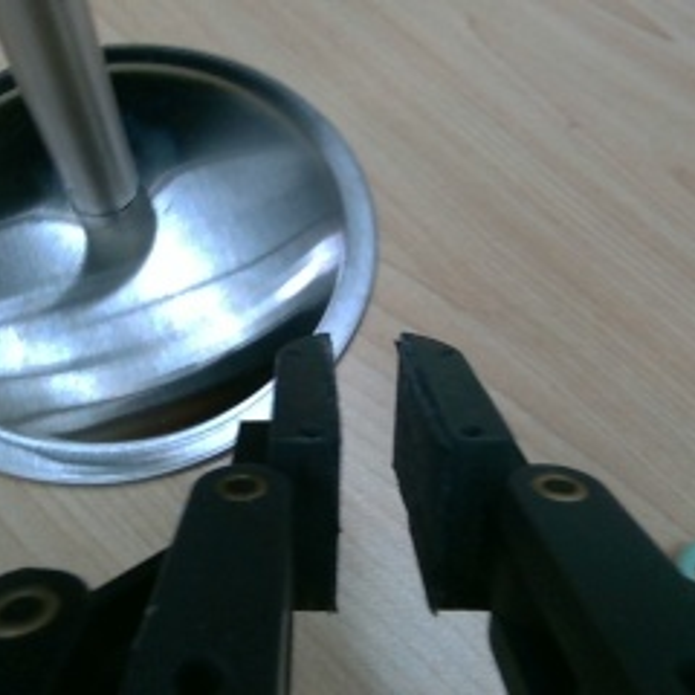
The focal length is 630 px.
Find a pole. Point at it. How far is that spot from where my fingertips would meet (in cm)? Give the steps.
Where the fingertips would meet: pixel (361, 383), depth ≈ 11.2 cm
Pole: pixel (68, 117), depth ≈ 13.6 cm
Ahead = object depth − fingertip depth = 13.6 − 11.2 = 2.4 cm
Right of the fingertips ≈ -6.1 cm
Down from the fingertips ≈ -5.6 cm
Straight-line distance = √(ahead² + right² + down²) = √(2.4² + (-6.1)² + (-5.6)²) = 8.6 cm
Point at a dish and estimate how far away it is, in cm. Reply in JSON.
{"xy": [59, 360], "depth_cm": 16.2}
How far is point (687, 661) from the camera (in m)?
0.047
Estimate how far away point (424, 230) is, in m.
0.189
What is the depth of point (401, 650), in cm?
14.0
